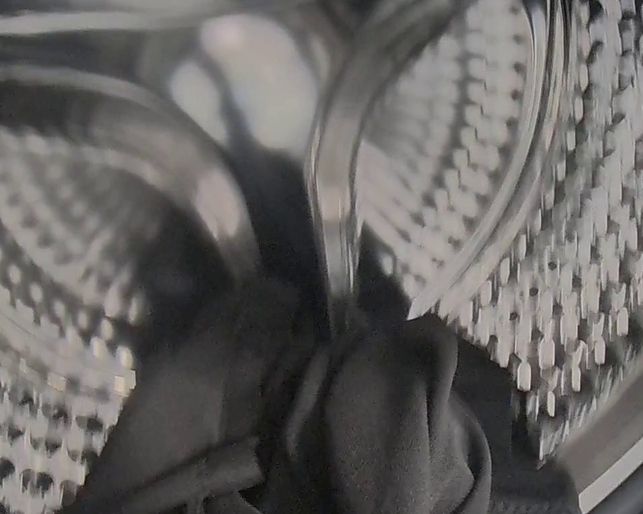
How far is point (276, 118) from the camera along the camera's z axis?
0.200 metres

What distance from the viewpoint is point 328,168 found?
0.218 metres

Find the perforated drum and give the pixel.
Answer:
[570, 283]

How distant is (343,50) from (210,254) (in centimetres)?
14.4

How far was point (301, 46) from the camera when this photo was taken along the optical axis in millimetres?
185

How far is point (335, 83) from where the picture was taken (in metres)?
0.198

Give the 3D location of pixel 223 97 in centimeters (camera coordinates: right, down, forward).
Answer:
(-5.3, -8.7, 18.9)

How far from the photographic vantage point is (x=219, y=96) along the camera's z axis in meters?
0.189

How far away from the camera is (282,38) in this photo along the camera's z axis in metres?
0.180

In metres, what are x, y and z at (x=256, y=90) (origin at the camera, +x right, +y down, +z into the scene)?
(-0.036, -0.091, 0.191)

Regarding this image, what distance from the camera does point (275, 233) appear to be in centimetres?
23.0

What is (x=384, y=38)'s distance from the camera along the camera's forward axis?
195 millimetres
